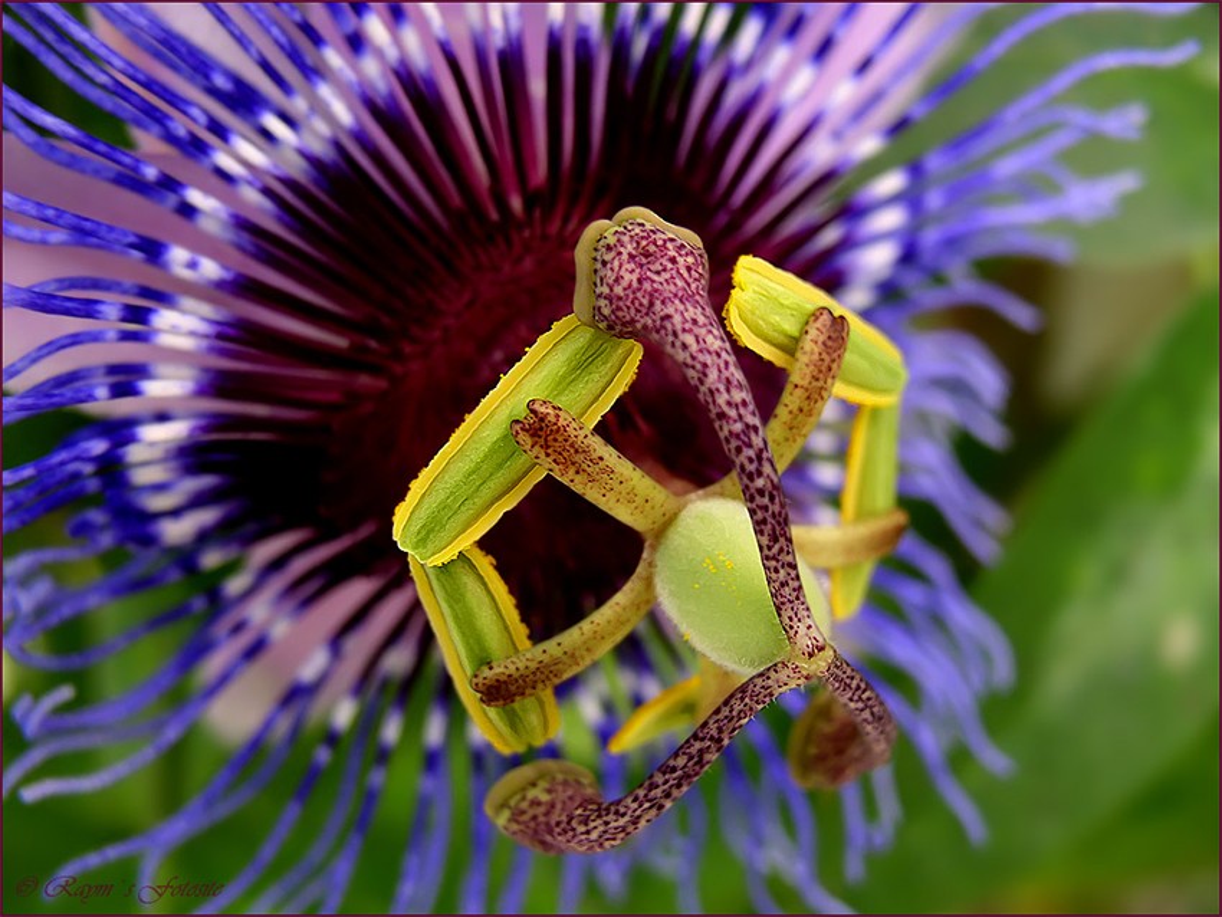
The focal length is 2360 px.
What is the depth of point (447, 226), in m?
0.105
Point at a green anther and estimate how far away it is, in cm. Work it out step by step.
Position in the image: (492, 446)
Edge pixels: (403, 549), (607, 337)
Size in the image = √((607 − 403)² + (549 − 337)²) = 294 px
Actual size ≈ 1.2 cm
Depth = focal length × actual size ÷ size in the image = 2360 × 1.2 ÷ 294 = 9.6 cm
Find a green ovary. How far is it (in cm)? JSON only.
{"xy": [725, 588], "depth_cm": 9.3}
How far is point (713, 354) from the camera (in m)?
0.090
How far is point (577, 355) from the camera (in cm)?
9.3
